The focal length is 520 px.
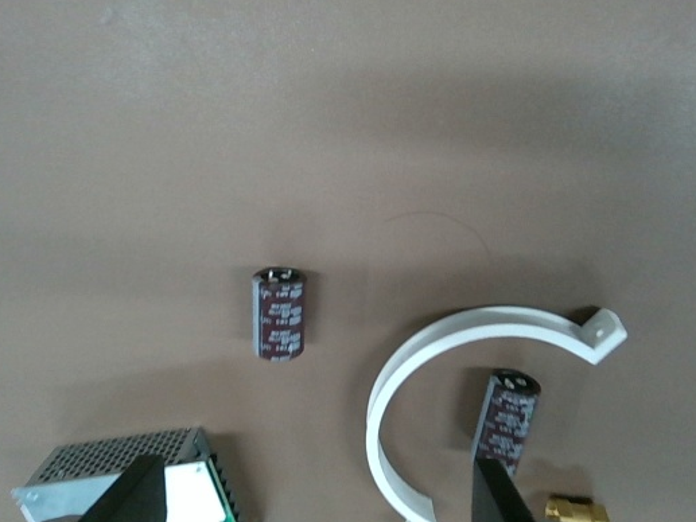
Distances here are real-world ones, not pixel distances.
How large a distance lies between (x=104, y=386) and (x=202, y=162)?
16.4 cm

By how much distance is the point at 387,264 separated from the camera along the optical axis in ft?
0.985

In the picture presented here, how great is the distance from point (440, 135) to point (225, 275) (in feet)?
0.474

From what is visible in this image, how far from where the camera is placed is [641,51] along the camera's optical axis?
0.259 m

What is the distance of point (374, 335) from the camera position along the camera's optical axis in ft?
1.035

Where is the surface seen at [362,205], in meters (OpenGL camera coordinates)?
(0.008, 0.030, -0.290)

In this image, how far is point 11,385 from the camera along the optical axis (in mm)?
337

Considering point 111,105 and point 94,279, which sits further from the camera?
point 94,279

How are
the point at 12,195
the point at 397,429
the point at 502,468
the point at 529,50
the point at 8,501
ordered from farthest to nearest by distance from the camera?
the point at 8,501
the point at 397,429
the point at 12,195
the point at 529,50
the point at 502,468

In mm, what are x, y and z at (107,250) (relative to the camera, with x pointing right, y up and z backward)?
(-140, 6, -304)

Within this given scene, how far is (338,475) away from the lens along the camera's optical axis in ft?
1.149

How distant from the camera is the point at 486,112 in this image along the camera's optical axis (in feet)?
0.892

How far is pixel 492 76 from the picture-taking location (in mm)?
266

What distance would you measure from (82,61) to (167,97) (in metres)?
0.045

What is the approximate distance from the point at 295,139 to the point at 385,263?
8.5 cm

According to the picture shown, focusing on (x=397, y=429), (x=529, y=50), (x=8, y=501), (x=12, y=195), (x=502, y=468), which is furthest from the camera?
(x=8, y=501)

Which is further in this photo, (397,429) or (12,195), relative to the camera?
(397,429)

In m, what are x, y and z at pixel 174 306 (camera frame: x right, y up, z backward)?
(-0.105, -0.027, -0.314)

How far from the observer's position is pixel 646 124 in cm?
27.0

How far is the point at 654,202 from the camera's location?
0.282 meters

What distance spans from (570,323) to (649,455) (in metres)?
0.119

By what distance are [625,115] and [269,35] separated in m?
0.185

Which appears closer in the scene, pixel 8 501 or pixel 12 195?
pixel 12 195
